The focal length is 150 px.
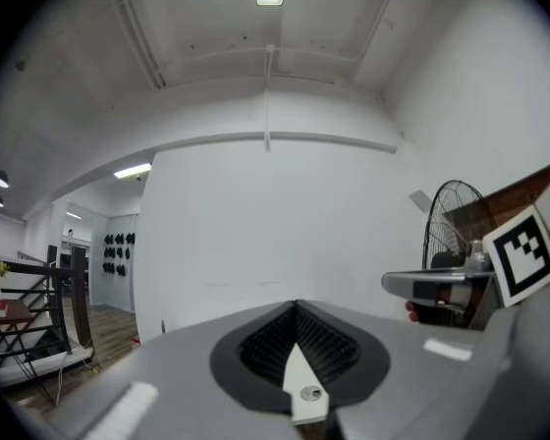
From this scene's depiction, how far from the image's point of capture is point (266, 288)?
81.8 cm

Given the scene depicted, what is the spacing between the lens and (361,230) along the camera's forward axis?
92.6 cm

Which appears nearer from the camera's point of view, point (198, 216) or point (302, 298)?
point (302, 298)

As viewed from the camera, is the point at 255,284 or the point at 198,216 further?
the point at 198,216

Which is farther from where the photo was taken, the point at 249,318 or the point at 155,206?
the point at 155,206

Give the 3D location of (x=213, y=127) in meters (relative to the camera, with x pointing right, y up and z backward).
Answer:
(-0.540, 0.808, -1.152)

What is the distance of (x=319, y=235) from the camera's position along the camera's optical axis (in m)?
0.92

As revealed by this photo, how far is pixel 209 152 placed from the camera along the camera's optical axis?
112.1cm

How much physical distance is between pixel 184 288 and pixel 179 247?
26.1 centimetres

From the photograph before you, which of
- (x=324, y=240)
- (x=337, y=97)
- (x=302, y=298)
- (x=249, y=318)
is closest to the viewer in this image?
(x=249, y=318)

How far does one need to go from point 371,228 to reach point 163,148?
1.88 metres

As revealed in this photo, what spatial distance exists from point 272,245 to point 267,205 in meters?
0.26

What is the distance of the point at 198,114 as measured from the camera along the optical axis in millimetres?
1234

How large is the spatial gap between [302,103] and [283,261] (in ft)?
4.90

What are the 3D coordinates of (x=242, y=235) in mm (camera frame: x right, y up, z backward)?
(-206, -94, -915)

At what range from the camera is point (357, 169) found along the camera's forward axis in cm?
108.5

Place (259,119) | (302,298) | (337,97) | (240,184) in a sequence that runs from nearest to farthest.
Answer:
(302,298) < (240,184) < (259,119) < (337,97)

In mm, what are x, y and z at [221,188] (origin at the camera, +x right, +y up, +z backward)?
(-376, 226, -1017)

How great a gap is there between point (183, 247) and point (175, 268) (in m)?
0.14

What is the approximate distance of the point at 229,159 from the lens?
43.07 inches

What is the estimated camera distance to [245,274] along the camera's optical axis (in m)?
0.84

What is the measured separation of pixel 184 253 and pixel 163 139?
1.08m

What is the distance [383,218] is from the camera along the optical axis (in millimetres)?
955
